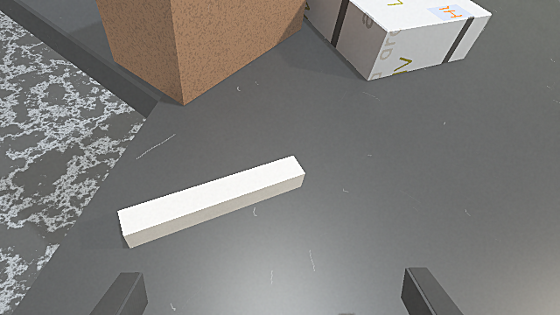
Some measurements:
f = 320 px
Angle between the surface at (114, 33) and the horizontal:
90 deg
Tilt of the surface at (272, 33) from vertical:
0 deg
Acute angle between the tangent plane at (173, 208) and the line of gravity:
90 deg
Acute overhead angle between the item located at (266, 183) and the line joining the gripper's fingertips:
26 deg
